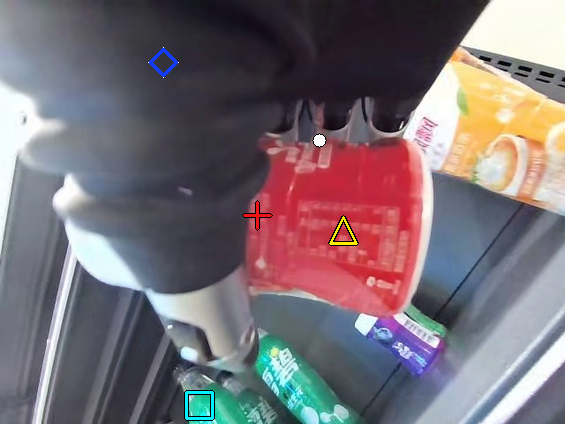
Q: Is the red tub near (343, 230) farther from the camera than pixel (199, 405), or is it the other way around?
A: Pixel (199, 405).
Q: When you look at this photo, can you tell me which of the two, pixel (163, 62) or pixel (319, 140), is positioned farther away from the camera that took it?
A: Pixel (319, 140).
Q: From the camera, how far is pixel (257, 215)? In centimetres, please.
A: Around 9.2 centimeters.
